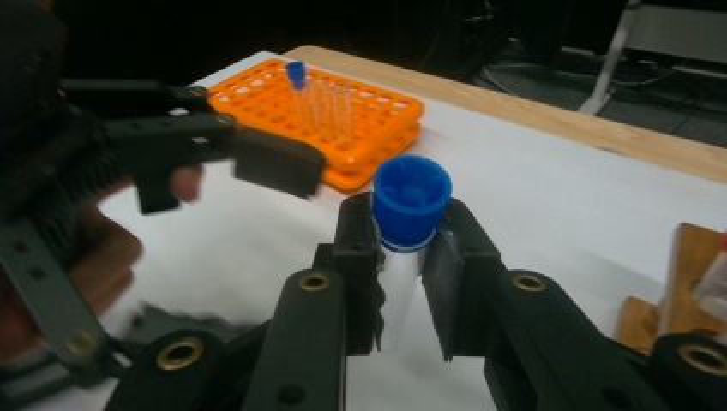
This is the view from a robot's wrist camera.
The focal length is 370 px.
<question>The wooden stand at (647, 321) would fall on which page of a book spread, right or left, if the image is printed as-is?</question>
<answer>Right.</answer>
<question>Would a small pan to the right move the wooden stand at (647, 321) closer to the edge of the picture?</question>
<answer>No.</answer>
